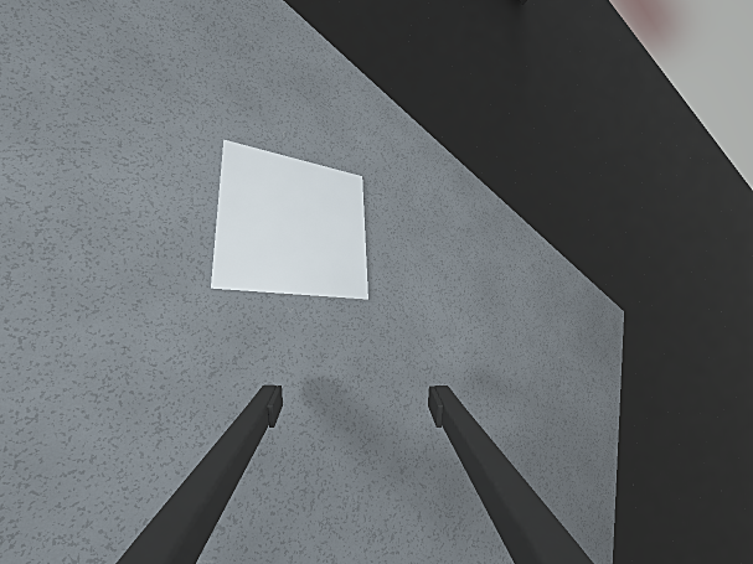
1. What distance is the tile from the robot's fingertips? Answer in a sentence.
The tile is 118 mm away.
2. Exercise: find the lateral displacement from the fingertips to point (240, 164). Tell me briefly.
Approximately 77 mm left.
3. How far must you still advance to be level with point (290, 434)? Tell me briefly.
Close to 14 mm.
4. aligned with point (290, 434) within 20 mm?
no
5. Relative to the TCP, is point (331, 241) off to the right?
no
